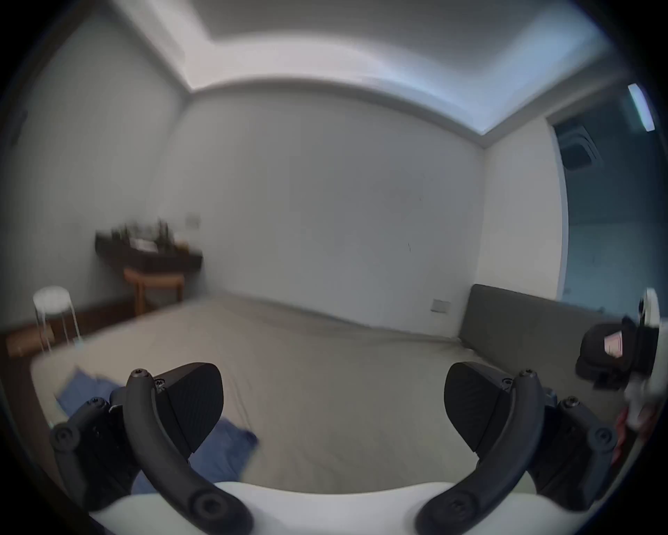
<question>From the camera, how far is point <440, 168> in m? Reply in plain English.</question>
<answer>Relative to the camera, point <440, 168> sits at a depth of 1.39 m.</answer>
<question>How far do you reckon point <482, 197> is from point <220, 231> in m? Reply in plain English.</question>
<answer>Going straight from point <482, 197> to point <220, 231> covers 2.32 m.</answer>
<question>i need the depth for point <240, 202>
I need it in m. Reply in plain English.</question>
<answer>Looking through the camera, point <240, 202> is about 1.44 m away.</answer>
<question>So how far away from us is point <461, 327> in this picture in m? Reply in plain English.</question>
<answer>In this image, the depth of point <461, 327> is roughly 1.43 m.</answer>
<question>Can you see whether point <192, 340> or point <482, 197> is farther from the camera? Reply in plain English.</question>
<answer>Depth comparison of point <192, 340> and point <482, 197>: the farther is point <482, 197>.</answer>
